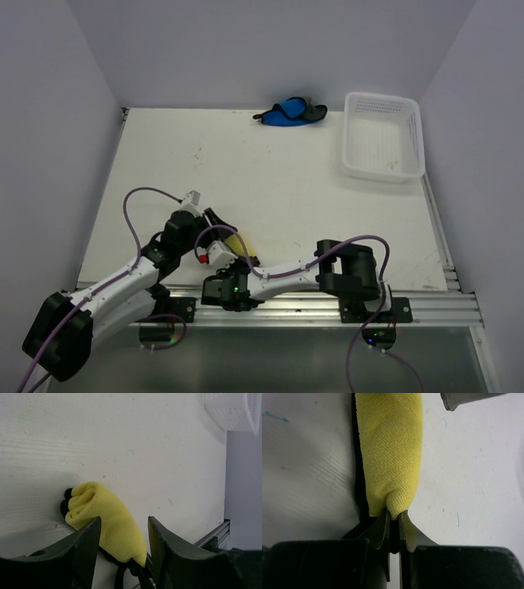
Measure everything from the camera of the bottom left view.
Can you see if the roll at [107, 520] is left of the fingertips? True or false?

True.

